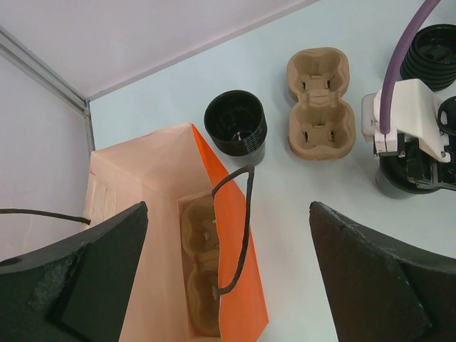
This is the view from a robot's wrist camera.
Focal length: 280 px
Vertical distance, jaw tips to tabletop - 343 mm
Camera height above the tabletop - 485 mm
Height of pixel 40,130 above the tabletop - 105 mm
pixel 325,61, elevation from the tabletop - 50 mm
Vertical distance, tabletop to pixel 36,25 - 187 mm
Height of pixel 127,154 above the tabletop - 240 mm
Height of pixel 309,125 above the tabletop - 24 mm
